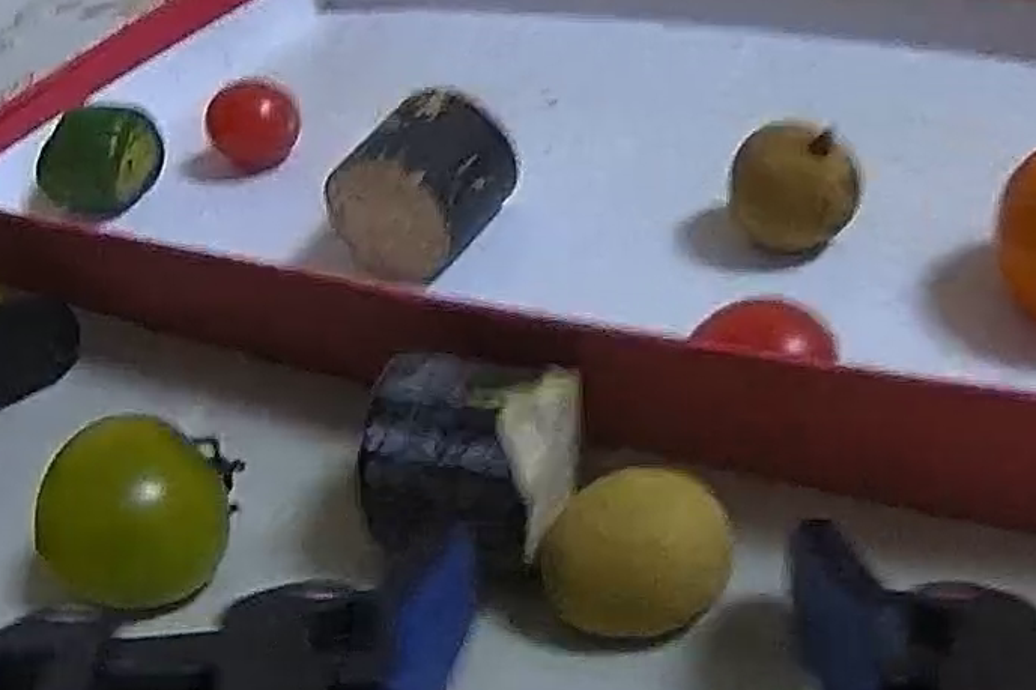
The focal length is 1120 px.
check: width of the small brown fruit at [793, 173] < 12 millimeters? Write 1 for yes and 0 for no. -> 0
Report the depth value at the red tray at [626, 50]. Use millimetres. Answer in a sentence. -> It's roughly 348 millimeters from the lens.
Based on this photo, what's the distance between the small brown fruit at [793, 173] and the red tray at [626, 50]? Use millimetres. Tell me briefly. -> Roughly 126 millimeters.
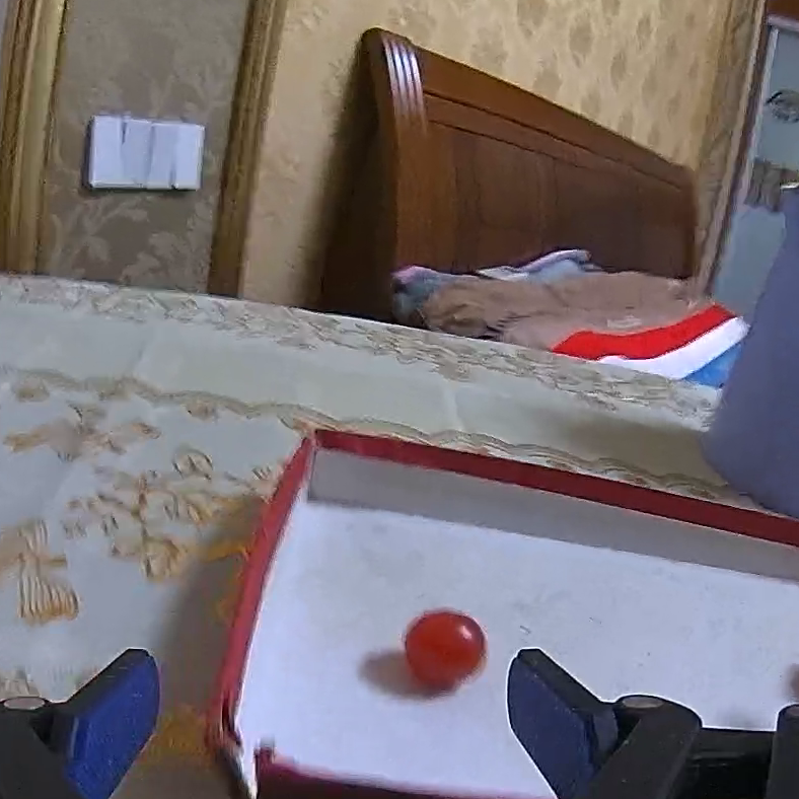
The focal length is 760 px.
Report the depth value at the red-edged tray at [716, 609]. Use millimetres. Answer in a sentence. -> It's roughly 325 millimeters from the lens.
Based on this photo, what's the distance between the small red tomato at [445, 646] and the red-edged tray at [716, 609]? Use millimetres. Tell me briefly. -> Roughly 165 millimeters.
